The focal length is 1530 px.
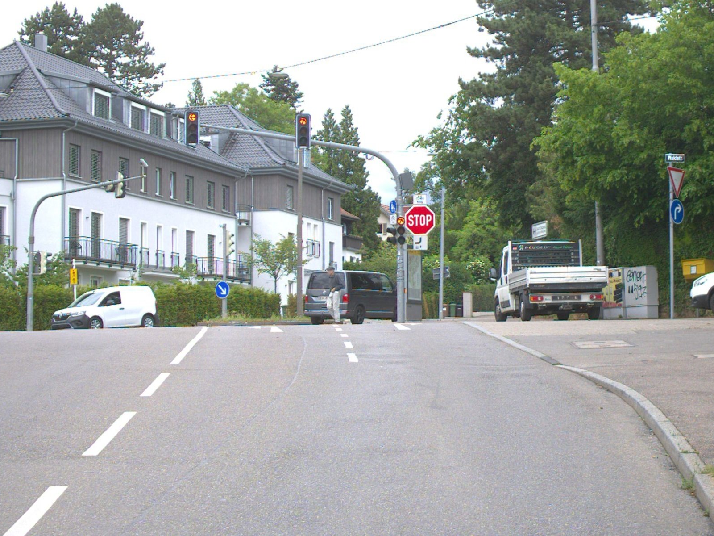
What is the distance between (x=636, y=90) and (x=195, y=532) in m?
31.7

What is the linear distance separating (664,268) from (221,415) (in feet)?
93.7

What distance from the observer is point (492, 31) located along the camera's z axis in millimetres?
54365

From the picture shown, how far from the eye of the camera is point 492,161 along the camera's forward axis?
5369cm

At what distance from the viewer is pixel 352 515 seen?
351 inches

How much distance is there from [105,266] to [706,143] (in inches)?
1607

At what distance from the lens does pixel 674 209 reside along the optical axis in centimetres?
3957

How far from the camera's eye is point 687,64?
123 ft

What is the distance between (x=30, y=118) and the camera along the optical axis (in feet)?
234

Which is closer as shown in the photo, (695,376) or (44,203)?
(695,376)

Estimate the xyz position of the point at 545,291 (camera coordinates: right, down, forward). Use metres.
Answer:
(4.85, 0.61, 39.27)

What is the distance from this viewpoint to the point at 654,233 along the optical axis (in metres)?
41.7

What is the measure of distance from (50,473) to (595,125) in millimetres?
30068

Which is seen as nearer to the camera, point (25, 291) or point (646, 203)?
point (646, 203)

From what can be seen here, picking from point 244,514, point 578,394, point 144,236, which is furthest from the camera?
point 144,236

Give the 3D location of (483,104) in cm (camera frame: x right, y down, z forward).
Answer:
(466, -601, 5657)

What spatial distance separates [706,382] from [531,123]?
36390 millimetres

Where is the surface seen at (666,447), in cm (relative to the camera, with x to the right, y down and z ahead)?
(249, 143, 1226)

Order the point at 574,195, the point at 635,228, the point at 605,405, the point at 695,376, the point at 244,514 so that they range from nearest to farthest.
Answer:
the point at 244,514, the point at 605,405, the point at 695,376, the point at 635,228, the point at 574,195

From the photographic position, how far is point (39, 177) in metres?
71.5

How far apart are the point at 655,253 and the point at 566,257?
2418 millimetres

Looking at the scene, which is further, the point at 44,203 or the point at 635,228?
the point at 44,203

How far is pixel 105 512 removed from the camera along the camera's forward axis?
914 cm
